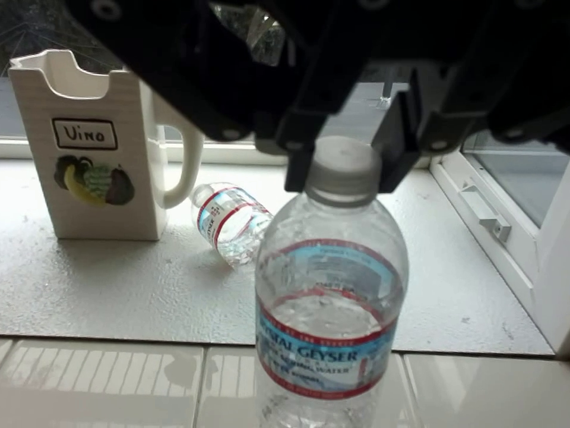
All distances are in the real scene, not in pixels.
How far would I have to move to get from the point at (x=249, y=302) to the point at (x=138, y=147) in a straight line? 178 mm
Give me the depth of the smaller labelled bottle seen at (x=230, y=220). 414 mm
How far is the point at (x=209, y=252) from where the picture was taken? 449 mm
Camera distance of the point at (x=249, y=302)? 393 mm
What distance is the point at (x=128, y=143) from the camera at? 397 mm
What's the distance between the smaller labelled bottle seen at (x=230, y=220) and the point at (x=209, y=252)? 56 mm
